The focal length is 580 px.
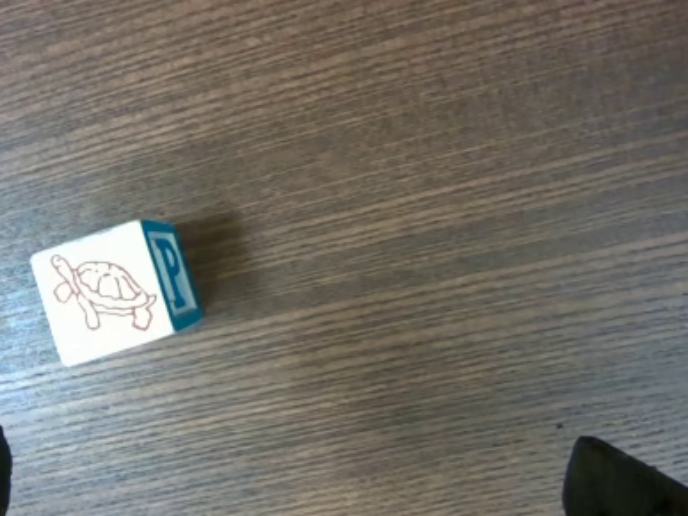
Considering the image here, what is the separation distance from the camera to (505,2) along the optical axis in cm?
16.7

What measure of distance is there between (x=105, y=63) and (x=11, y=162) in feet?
0.14

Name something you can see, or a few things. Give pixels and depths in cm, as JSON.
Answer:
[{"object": "turtle cube", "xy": [114, 289], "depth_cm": 13.7}]

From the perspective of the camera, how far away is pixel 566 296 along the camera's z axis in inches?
6.62

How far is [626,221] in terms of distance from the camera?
16.8cm

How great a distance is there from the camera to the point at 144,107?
16.7cm

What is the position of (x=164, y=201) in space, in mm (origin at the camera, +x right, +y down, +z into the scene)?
(-53, -17, 167)

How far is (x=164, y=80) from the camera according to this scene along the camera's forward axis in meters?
0.17

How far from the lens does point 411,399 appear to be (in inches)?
6.62

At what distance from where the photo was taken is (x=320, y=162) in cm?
16.7

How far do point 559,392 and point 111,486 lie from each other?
134 mm

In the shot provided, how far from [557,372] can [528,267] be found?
0.100 ft

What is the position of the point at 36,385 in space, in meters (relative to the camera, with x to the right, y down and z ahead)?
(-0.094, 0.039, 0.168)

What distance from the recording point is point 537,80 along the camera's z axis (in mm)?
167

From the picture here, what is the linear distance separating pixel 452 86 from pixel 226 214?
7.4 centimetres
